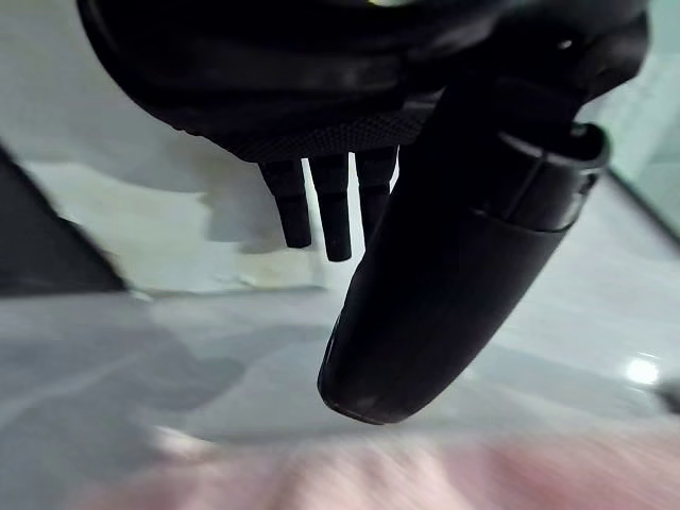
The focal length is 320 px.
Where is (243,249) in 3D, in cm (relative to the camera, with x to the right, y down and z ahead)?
(-8.4, -1.4, 24.4)

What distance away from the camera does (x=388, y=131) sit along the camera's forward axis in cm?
6.7

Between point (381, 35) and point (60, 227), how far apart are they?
0.926ft

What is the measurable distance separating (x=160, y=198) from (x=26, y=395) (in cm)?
17.8

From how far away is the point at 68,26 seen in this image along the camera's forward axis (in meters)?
0.14

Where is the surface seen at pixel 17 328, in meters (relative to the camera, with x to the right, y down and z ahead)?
(-0.282, 0.051, 0.267)

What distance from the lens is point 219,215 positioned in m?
0.22

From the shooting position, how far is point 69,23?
0.14 meters

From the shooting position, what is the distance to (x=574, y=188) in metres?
0.04

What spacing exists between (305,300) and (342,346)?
20.9cm

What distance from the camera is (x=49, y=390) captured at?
0.753ft

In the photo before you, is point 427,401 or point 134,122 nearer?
point 427,401

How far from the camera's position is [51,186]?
190 mm

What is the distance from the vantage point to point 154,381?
0.23 m

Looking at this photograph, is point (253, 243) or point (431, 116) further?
point (253, 243)

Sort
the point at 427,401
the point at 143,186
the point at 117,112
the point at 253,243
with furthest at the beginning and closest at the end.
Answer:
the point at 253,243 > the point at 143,186 > the point at 117,112 > the point at 427,401

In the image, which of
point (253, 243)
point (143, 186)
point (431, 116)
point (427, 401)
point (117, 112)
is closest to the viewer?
point (431, 116)

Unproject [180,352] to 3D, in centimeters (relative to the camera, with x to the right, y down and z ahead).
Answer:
(-13.3, 6.5, 24.6)

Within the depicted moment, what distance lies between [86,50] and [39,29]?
1.9cm

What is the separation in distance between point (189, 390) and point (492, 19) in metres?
0.26

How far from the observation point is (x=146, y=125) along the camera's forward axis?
166 millimetres

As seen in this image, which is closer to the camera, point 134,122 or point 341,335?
point 341,335
